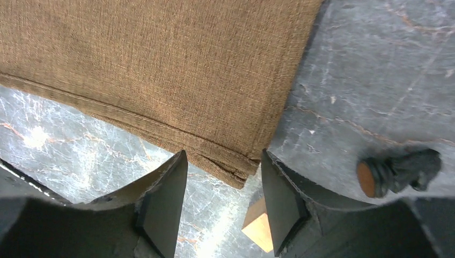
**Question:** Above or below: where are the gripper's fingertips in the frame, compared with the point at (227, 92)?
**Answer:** below

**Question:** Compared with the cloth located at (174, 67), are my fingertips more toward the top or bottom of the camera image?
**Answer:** bottom

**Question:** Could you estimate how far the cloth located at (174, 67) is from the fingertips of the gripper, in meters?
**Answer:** around 0.068 m

